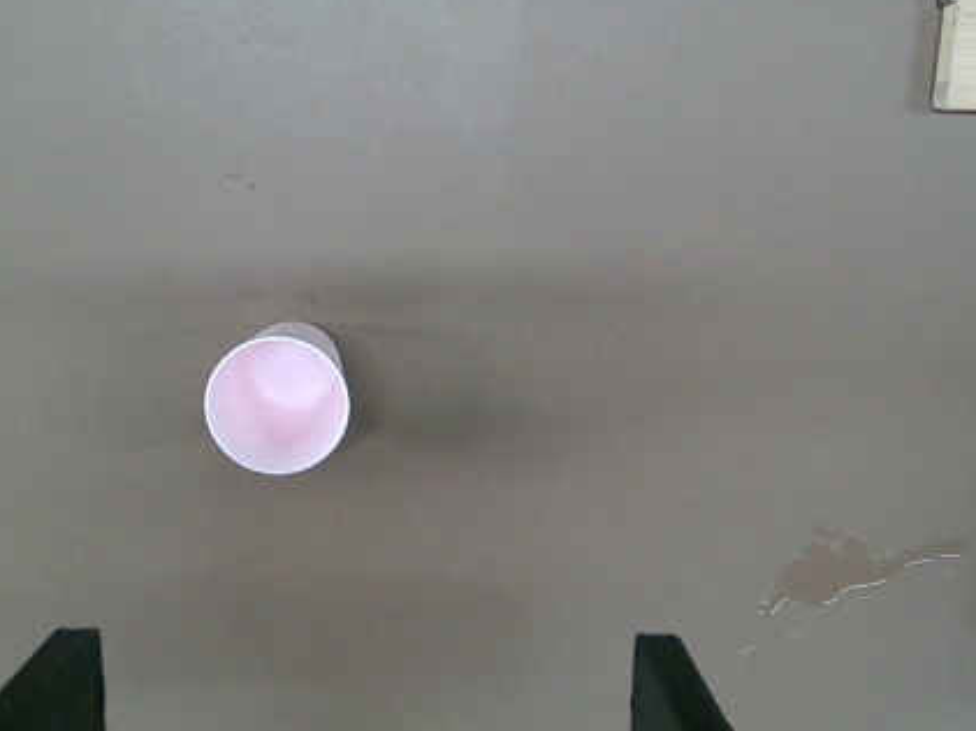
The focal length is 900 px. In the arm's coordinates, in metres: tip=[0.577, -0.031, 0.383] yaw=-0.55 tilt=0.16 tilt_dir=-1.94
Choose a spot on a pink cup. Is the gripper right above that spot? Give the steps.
Pink cup: pixel (274, 395)
Spot straight below the gripper: (392, 262)
Offset right in the image ~ -0.074 m
Offset up in the image ~ -0.080 m
Image right, in the arm's axes = (cos(yaw), sin(yaw)) = (cos(-0.55), sin(-0.55)) = (0.853, -0.523)
Image up, in the arm's axes = (-sin(yaw), cos(yaw)) = (0.523, 0.853)
Move = offset right * image right + offset up * image up = -0.074 * (0.853, -0.523) + (-0.080) * (0.523, 0.853) = (-0.105, -0.030) m
Goal = tip + move = (0.577, -0.031) + (-0.105, -0.030) = (0.472, -0.061) m
Length of the move = sqrt((-0.105)**2 + (-0.030)**2) = 0.109 m
Lined up (within 0.02 m)? 0.109 >= 0.02, so no
